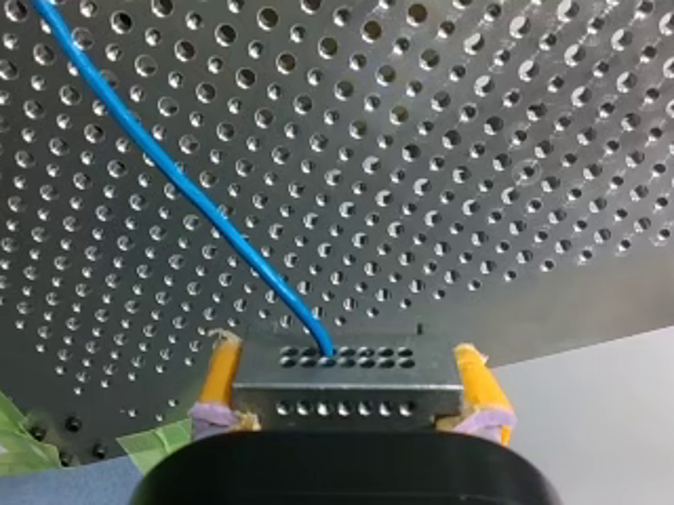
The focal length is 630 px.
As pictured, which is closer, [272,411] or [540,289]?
[272,411]

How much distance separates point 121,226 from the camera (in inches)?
13.29

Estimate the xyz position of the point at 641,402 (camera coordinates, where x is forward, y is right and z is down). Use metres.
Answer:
(0.411, 0.198, 0.098)

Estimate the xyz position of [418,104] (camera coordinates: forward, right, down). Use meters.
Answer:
(0.296, 0.038, -0.069)

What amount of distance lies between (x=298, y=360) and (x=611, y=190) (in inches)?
9.81

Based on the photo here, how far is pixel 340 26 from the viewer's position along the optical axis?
27.7 centimetres

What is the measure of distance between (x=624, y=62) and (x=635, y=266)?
0.116 m

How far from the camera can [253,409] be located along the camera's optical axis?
4.76 inches

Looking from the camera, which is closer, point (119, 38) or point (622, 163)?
point (119, 38)

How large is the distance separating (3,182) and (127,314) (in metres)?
0.098

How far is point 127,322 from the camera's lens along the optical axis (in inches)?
14.96

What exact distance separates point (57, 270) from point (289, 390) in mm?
280

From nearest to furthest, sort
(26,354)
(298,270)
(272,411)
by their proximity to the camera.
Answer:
(272,411) < (298,270) < (26,354)

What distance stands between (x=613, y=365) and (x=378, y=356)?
0.317 meters

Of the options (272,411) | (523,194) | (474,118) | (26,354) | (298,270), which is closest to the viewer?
(272,411)

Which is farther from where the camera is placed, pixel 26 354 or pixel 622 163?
pixel 26 354

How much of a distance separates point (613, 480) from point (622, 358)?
0.147 metres

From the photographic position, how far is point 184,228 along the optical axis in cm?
33.7

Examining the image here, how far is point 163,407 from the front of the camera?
0.418 m

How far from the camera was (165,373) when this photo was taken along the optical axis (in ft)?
1.313

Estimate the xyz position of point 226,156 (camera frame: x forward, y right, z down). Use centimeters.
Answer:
(31.2, -5.4, -4.7)

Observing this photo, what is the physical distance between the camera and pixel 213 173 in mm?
318

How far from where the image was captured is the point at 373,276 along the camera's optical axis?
1.158ft
